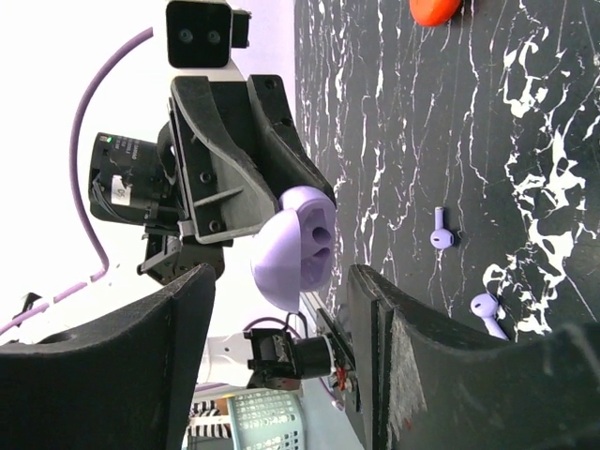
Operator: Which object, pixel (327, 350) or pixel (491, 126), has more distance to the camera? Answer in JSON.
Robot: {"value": "pixel (327, 350)"}
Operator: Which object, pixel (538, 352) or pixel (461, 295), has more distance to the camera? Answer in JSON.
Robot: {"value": "pixel (461, 295)"}
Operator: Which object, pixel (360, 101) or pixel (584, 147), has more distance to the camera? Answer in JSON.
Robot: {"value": "pixel (360, 101)"}
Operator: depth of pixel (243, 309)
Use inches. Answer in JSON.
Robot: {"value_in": 34.1}
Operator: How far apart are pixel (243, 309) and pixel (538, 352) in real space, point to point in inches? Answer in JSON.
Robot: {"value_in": 33.9}
